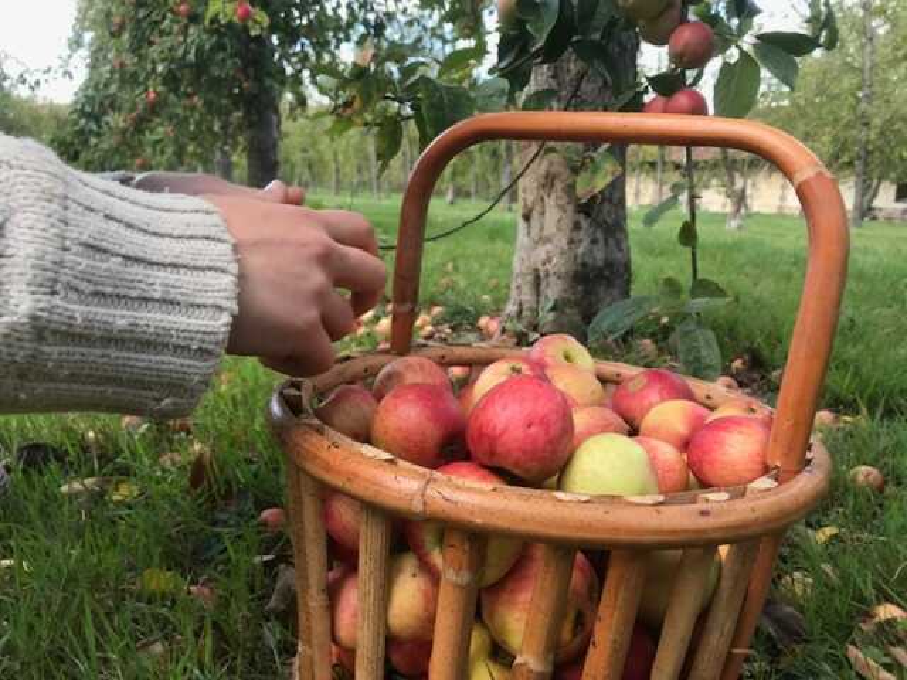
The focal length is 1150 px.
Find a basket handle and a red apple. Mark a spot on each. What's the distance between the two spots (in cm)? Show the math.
Basket handle: at (672, 133), depth ≈ 72.9 cm
Red apple: at (434, 533), depth ≈ 71.9 cm
Offset across the image ≈ 29.3 cm
Depth offset = 72.9 − 71.9 = 1.0 cm
Total distance = √(offset across the image² + depth offset²) = √(29.3² + 1.0²) = 29.3 cm
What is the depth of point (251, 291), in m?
0.684
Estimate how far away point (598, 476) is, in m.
0.729
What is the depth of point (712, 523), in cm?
63.2
